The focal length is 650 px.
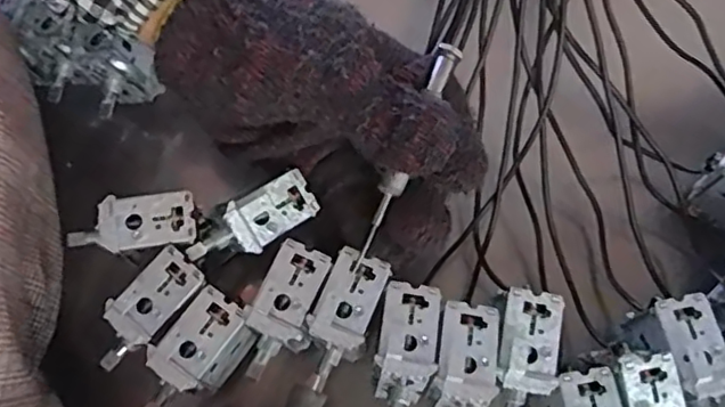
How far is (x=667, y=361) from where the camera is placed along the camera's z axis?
0.247 metres

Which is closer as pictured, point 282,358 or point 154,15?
point 154,15

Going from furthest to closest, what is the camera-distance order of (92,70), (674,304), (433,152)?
1. (92,70)
2. (674,304)
3. (433,152)

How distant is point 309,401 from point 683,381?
142 mm

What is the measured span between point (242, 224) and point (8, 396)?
103mm

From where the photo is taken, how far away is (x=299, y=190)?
27.8 cm

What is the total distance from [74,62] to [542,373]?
0.797 ft

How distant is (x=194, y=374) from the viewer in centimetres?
24.9

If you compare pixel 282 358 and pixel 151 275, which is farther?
pixel 282 358

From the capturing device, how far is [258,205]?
10.42 inches

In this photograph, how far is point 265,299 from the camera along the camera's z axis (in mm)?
256

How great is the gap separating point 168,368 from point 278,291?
5.1 cm

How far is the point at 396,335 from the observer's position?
24.8 cm

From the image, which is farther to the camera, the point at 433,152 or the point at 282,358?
the point at 282,358

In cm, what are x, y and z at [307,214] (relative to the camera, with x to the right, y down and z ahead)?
(-2.4, 0.5, 27.9)

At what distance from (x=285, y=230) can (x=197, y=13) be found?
9.4 centimetres

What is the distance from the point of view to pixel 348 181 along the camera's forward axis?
0.911 feet

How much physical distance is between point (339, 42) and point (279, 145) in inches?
2.04

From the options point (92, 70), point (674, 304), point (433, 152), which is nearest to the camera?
point (433, 152)

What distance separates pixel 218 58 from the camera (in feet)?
0.826

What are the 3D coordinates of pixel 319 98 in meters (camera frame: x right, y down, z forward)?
(-0.016, -0.040, 0.248)

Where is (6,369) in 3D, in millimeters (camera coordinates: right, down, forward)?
(-125, 58, 227)

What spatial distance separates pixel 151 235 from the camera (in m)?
0.269
